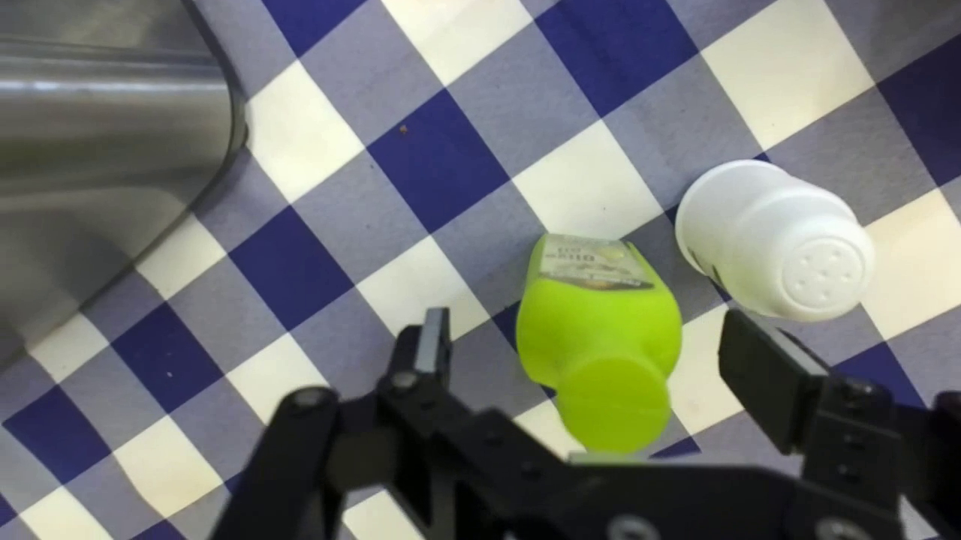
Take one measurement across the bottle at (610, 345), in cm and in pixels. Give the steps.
Real span ≈ 4.2 cm
Opposite edges: (516, 336), (678, 353)
Span in pixels = √((678 - 516)² + (353 - 336)²) = 163 px
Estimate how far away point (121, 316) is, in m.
0.263
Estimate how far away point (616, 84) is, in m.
0.205
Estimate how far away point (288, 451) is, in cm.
9.6
